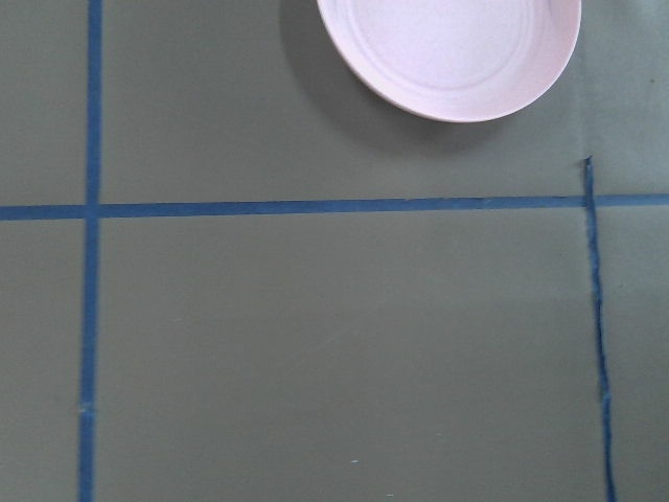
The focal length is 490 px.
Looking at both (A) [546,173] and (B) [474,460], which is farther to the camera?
(A) [546,173]

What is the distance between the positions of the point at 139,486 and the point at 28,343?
0.411 feet

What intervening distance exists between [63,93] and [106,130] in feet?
0.131

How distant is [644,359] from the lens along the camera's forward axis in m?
0.418

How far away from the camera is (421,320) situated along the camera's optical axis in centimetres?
38.7

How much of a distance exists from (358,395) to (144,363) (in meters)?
0.158

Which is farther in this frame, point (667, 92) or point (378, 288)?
point (667, 92)

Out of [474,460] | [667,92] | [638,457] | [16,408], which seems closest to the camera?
[16,408]

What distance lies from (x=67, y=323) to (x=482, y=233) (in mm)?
322

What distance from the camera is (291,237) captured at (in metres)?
0.374

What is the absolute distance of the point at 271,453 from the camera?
356 millimetres

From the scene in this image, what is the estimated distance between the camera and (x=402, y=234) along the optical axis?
0.390 meters

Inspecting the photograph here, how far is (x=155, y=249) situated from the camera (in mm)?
355

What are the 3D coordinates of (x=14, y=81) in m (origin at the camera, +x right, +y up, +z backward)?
(-0.231, 0.124, -0.348)

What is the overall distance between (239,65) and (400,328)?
0.792 feet

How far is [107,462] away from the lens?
33.5cm

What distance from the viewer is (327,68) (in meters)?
0.392

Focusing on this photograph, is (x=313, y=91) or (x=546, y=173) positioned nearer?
(x=313, y=91)

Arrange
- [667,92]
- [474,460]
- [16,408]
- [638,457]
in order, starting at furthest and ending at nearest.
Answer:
1. [667,92]
2. [638,457]
3. [474,460]
4. [16,408]

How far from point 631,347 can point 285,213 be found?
317mm

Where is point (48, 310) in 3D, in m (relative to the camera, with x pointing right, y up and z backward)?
(-0.199, -0.039, -0.338)

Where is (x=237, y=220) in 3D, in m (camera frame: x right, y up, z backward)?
(-0.073, 0.025, -0.368)

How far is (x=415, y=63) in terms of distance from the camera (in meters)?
0.397
